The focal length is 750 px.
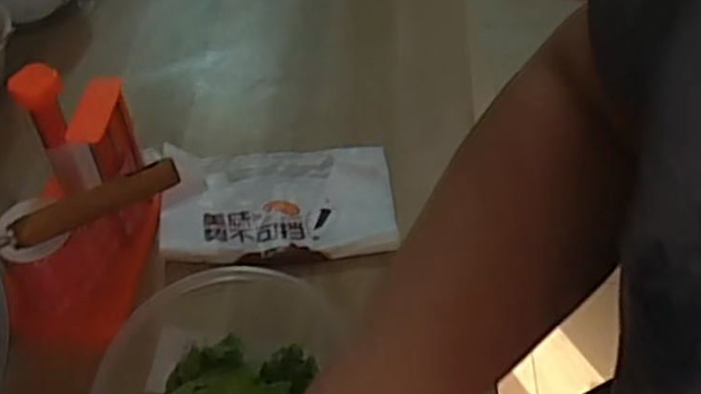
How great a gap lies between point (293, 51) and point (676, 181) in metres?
0.72

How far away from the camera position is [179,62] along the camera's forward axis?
0.89 meters

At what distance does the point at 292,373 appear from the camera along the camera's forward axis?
53.4 centimetres

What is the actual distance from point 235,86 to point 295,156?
0.14 m

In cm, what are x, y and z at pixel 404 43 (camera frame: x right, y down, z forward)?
(6.3, -18.5, 90.7)

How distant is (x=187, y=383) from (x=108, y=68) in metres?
0.46

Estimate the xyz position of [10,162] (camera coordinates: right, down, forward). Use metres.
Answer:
(-0.371, -0.037, 0.790)

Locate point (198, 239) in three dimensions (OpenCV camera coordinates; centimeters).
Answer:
(-14.1, 4.0, 69.1)

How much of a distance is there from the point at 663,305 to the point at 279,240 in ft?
1.67

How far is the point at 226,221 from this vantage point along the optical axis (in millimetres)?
711

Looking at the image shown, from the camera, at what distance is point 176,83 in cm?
85.9

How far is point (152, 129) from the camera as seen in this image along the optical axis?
2.581 feet

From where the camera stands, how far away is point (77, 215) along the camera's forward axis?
55.2cm

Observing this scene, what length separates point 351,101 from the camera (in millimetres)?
839

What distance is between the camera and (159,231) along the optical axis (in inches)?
27.38

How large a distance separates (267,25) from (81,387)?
0.50 m

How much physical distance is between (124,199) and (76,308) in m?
0.14

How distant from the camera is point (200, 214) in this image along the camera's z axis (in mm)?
721
